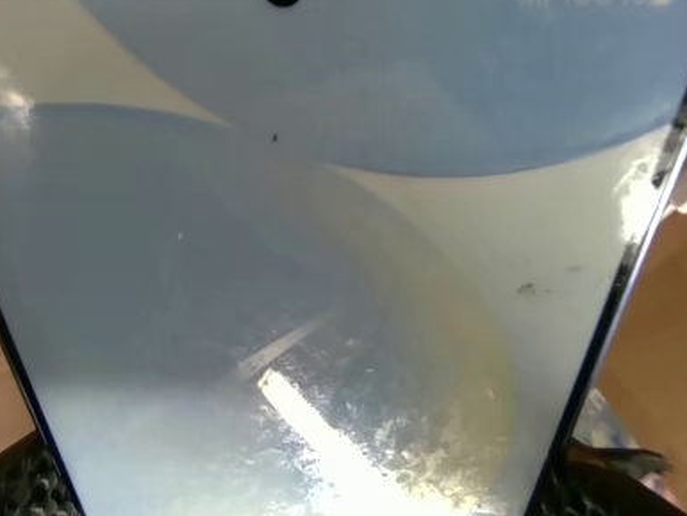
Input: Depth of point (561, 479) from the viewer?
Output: 0.085 m
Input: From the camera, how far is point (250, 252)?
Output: 0.066 m
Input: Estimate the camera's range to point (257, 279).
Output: 0.068 m
